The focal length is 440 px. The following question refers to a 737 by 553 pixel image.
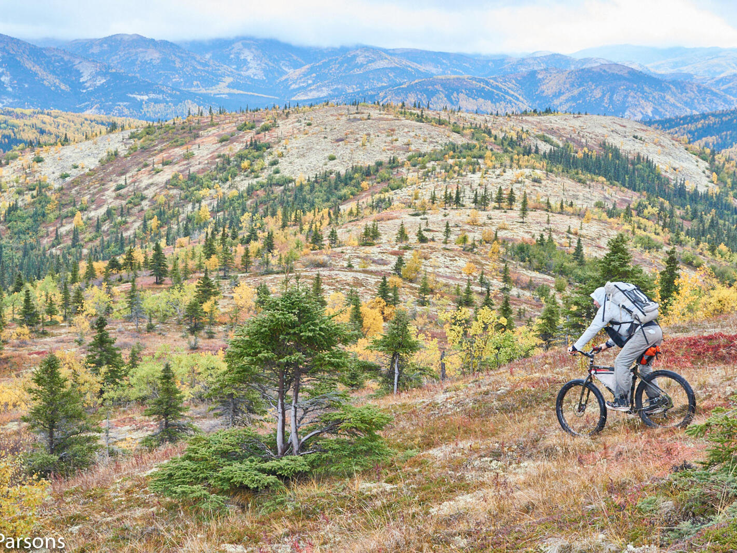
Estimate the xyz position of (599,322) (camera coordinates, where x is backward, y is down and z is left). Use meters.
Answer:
(-8.56, 0.88, -4.35)

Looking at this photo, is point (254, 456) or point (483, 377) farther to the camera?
point (483, 377)

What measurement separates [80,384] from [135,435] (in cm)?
1289

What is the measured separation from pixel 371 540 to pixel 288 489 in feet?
14.9

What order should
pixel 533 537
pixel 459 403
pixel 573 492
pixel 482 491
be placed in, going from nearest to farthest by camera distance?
1. pixel 533 537
2. pixel 573 492
3. pixel 482 491
4. pixel 459 403

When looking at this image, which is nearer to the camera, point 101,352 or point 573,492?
point 573,492

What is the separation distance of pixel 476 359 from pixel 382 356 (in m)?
9.17

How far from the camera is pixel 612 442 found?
8474 mm

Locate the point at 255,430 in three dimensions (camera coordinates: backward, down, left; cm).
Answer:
(-1227, 432, 317)

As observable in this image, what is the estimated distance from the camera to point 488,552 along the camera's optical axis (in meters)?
5.07

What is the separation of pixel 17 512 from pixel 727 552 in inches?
396

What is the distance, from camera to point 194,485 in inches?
372

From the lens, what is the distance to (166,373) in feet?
99.4

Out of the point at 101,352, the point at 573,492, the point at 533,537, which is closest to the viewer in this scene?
the point at 533,537

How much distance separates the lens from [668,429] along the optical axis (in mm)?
8413

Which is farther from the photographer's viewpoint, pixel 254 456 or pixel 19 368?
pixel 19 368

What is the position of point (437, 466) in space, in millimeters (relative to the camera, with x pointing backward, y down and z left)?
(-9552, 4087, -1472)

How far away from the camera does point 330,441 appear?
1044 centimetres

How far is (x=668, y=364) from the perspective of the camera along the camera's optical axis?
51.0 feet

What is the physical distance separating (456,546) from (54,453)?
2881cm

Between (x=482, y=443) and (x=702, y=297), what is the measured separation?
55296 mm

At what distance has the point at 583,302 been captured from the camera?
31.7 meters

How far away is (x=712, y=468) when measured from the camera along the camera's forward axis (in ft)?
18.7
